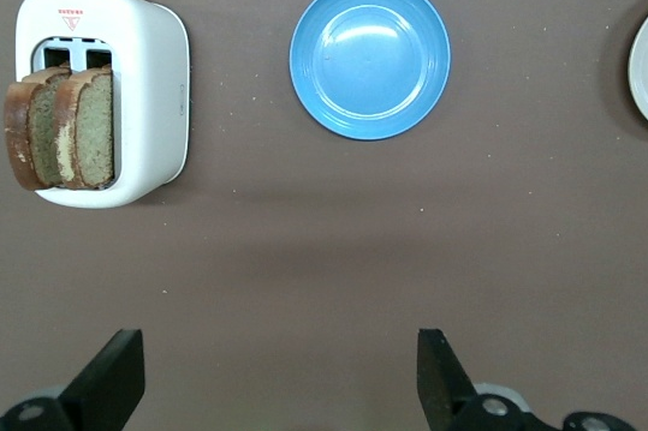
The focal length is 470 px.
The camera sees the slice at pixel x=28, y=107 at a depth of 15.3 in.
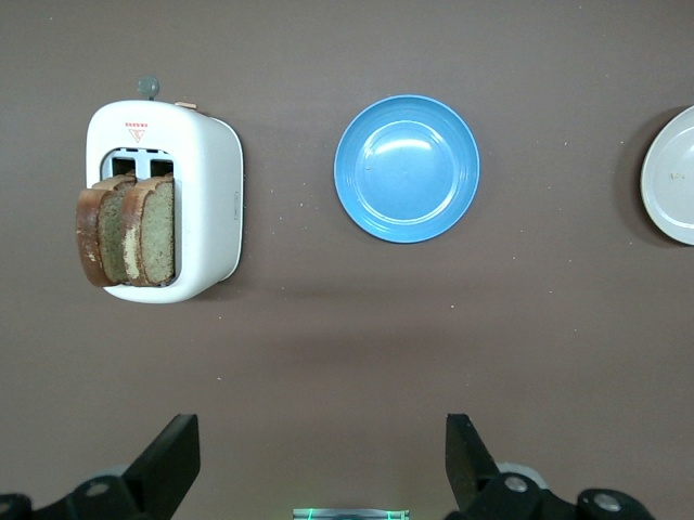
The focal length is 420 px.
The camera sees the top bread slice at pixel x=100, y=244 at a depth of 15.4 in.
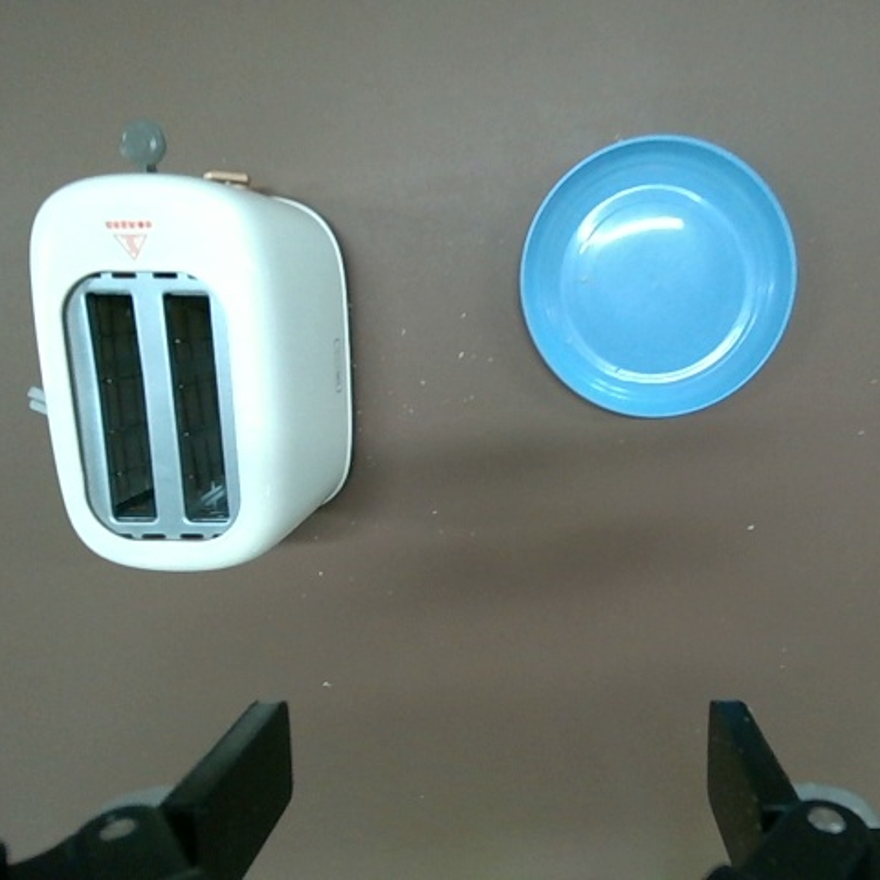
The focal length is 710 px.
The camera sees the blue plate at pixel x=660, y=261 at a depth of 20.7 in.
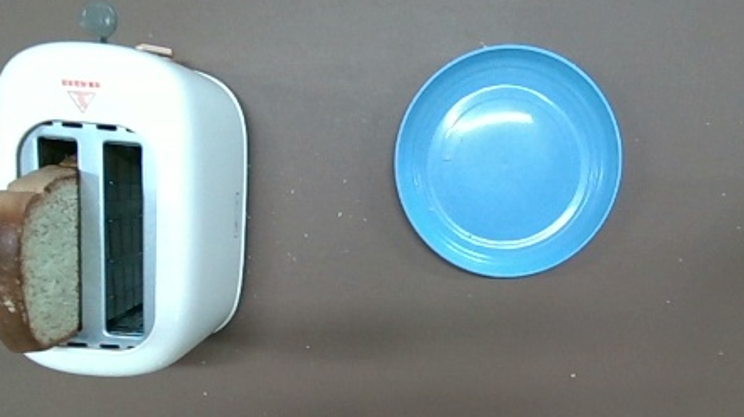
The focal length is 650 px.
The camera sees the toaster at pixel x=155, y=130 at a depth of 16.5 in.
